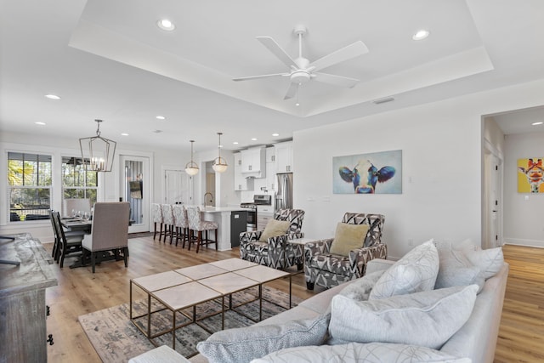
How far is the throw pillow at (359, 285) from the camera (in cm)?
140.7
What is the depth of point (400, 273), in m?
1.22
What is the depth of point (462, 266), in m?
1.44
